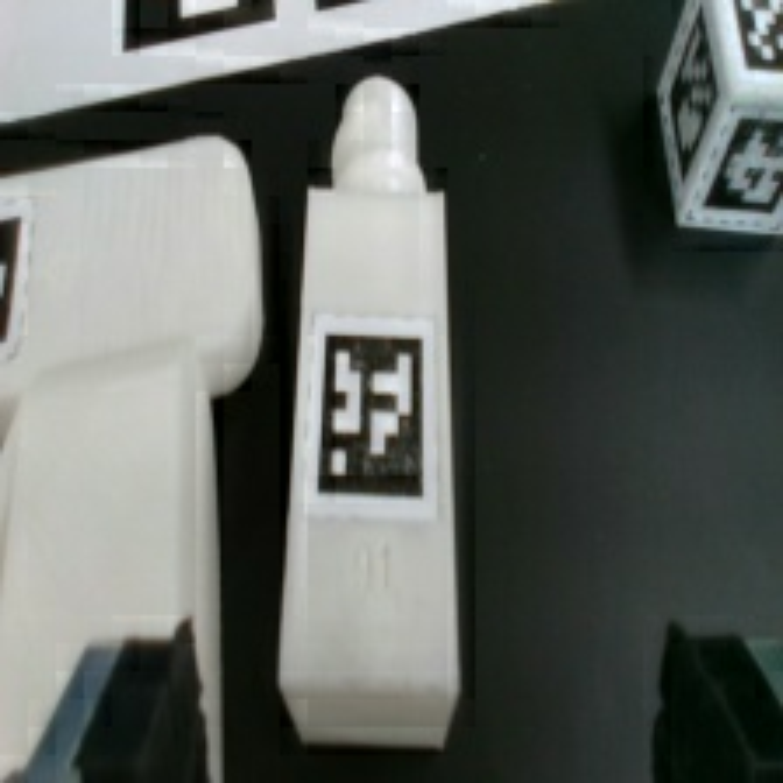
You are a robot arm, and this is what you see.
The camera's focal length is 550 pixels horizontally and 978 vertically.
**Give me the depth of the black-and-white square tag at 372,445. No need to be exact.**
~10 cm

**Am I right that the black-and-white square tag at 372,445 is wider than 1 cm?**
yes

